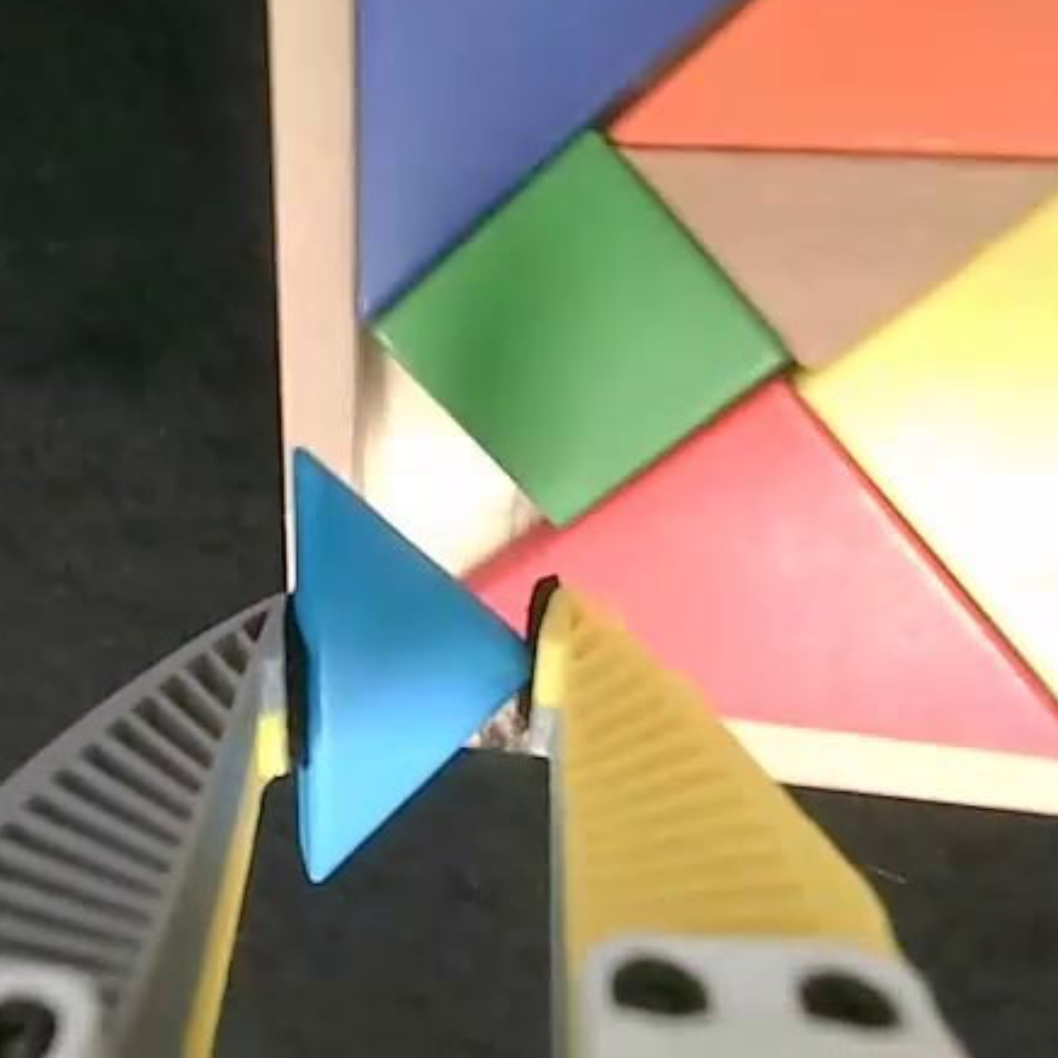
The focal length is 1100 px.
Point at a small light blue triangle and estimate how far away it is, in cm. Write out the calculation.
Pixel: (372, 666)
Opposite edges: (292, 665), (527, 654)
Apparent span = √((527 − 292)² + (665 − 654)²) = 235 px
True span ≈ 2.5 cm
Distance = focal length × true span ÷ apparent span = 1100 × 2.5 ÷ 235 = 11.7 cm
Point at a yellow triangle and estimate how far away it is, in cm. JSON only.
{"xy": [1025, 452], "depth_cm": 13.3}
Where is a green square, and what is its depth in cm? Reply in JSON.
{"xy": [586, 328], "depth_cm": 13.6}
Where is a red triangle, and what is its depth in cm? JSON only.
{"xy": [755, 571], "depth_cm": 14.5}
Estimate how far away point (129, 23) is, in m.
0.137
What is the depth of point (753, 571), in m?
0.145
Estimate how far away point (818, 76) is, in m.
0.119
